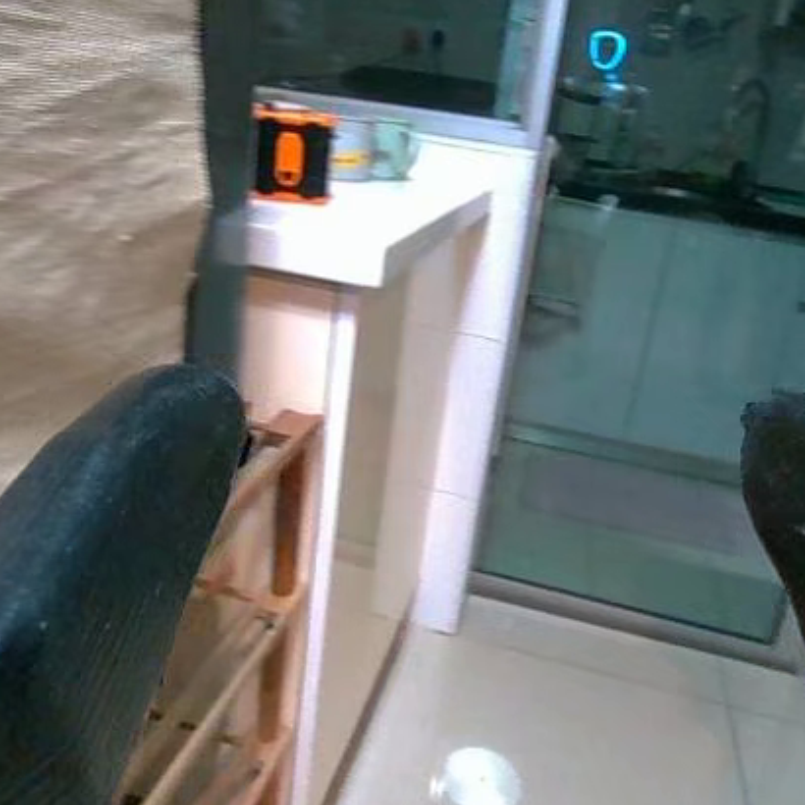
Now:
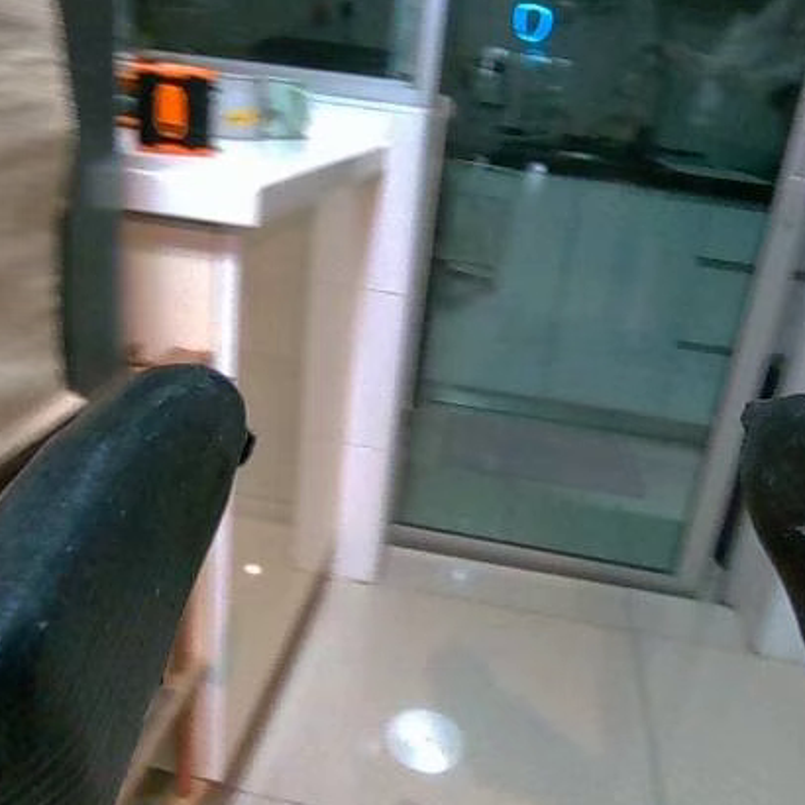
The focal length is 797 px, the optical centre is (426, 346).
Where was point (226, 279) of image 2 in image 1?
[342, 340]
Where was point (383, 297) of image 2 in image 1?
[478, 342]
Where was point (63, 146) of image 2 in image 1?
[197, 216]
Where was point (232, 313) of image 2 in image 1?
[340, 372]
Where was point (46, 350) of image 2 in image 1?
hidden
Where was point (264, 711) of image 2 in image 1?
[342, 773]
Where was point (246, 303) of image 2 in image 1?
[353, 361]
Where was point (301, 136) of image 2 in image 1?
[405, 177]
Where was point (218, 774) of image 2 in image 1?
out of view
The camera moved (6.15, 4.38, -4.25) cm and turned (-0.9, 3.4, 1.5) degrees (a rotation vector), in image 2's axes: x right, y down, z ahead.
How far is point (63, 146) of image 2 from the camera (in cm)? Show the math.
Match in image 1: (197, 216)
Lens distortion: small
Corrected for the turn = (197, 216) rotated by (0.9, -3.4, -1.5) degrees = (141, 207)
Parallax in x = 141 - 63 = 78 px
Pixels from centre = 141 - 426 = -285 px
Depth = (focal length * move right - pixels from centre * move ahead) / parallax = (797 * 6.15 - (-285) * (-4.25)) / 78 = (4901.55 - 1211.25) / 78 = 3690.3 / 78 = 47.3 cm
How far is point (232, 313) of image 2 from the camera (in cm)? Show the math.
Match in image 1: (340, 372)
Lens distortion: small
Corrected for the turn = (340, 372) rotated by (0.9, -3.4, -1.5) degrees = (292, 363)
Parallax in x = 292 - 232 = 60 px
Pixels from centre = 292 - 426 = -134 px
Depth = (focal length * move right - pixels from centre * move ahead) / parallax = (797 * 6.15 - (-134) * (-4.25)) / 60 = (4901.55 - 569.5) / 60 = 4332.05 / 60 = 72.2 cm
